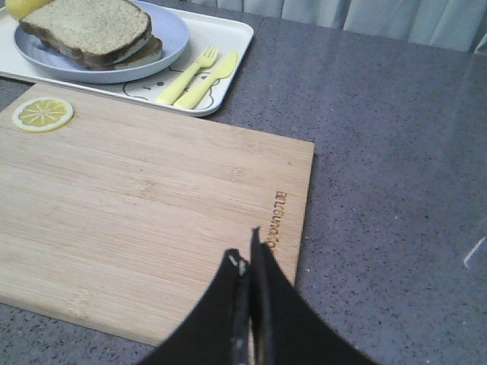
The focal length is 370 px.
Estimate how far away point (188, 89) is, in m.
0.484
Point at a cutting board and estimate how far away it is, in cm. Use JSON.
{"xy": [125, 201], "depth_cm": 32.8}
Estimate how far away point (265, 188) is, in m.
0.355
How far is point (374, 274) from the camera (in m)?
0.318
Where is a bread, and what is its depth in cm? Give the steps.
Pixel: (99, 33)
Endpoints: (30, 33), (151, 33)
Span in the image = 151 - 30 = 121 px
Actual span ≈ 15.1 cm
Depth = focal length · actual span / span in the image = 370 · 15.1 / 121 = 46.2 cm
